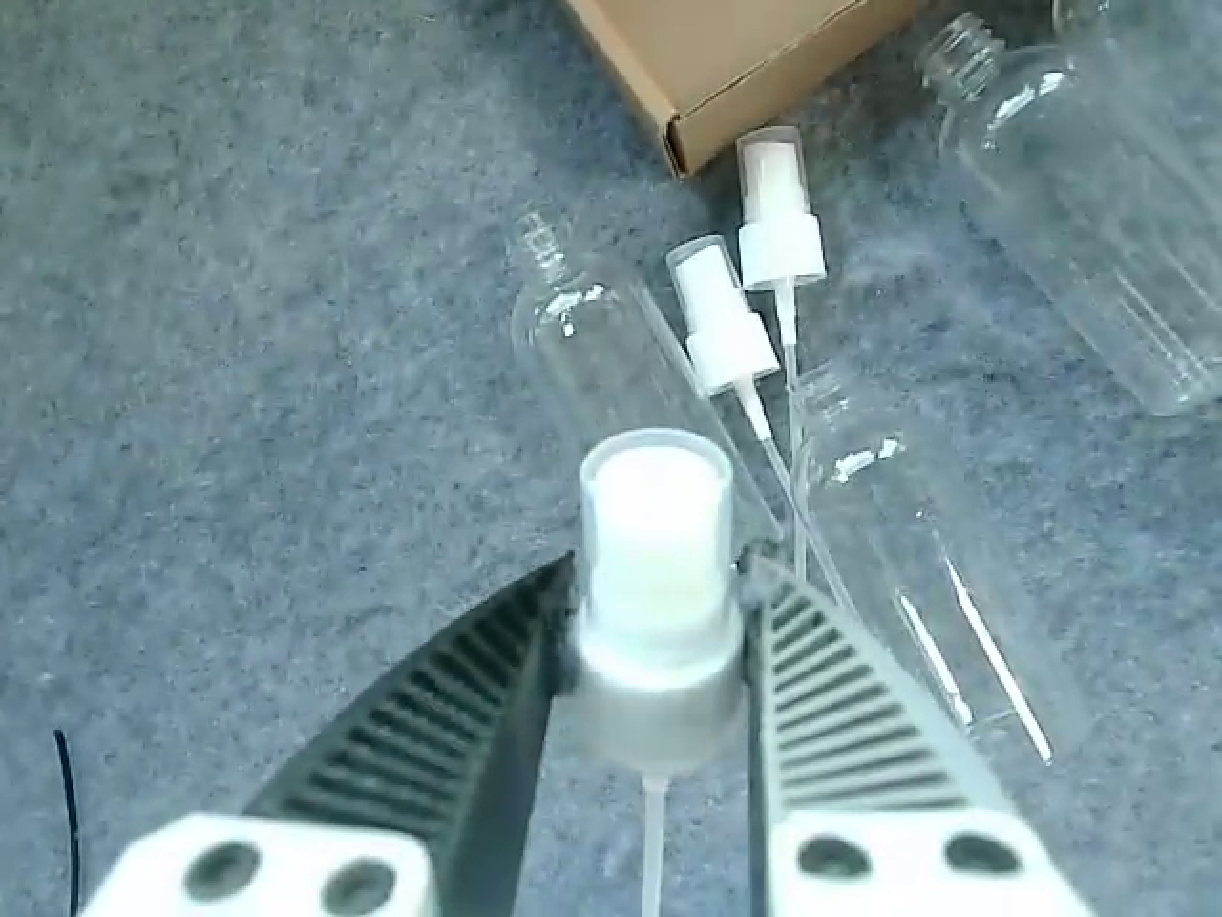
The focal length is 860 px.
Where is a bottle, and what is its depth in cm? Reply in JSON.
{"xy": [1104, 220], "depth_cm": 23.2}
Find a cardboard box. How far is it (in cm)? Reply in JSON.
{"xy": [707, 67], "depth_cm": 24.5}
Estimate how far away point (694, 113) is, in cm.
21.2
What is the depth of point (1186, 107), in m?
0.23
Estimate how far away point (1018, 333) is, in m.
0.24
